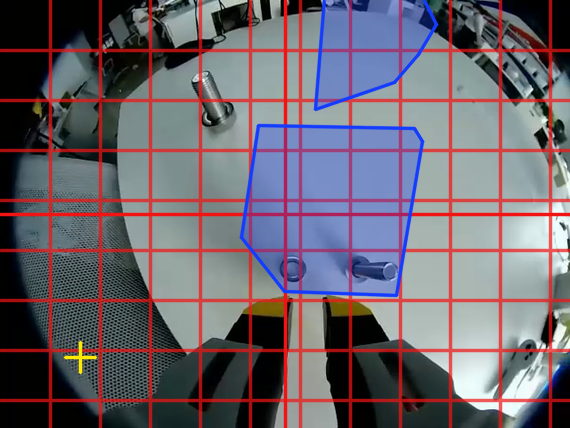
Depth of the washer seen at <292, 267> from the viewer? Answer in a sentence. The depth is 137 mm.
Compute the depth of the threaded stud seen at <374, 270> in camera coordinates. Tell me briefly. Close to 90 mm.
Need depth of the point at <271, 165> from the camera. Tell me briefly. Approximately 159 mm.
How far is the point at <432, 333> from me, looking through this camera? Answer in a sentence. The point at <432, 333> sits about 117 mm away.
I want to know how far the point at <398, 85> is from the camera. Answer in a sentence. I'd say 194 mm.
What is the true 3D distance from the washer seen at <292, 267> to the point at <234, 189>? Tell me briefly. About 81 mm.
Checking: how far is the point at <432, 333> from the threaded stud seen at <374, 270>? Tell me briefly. Somewhere around 123 mm.
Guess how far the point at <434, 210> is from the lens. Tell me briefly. 147 mm, roughly.
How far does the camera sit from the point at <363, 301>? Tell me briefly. About 129 mm from the camera.
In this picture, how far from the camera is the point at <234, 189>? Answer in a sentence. That's 154 mm.
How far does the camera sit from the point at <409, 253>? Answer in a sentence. It's 138 mm away.
